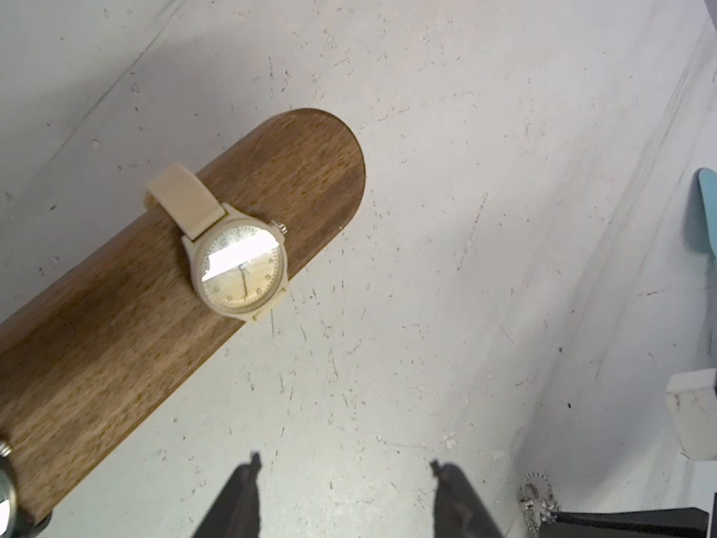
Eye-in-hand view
Where should a text box go to avoid covering the stand at (94,346), right or left?

right

If the beige round strap watch at (240,260) swapped spots with whatever lies at the centre of the frame, would the beige round strap watch at (240,260) head right or left?

right

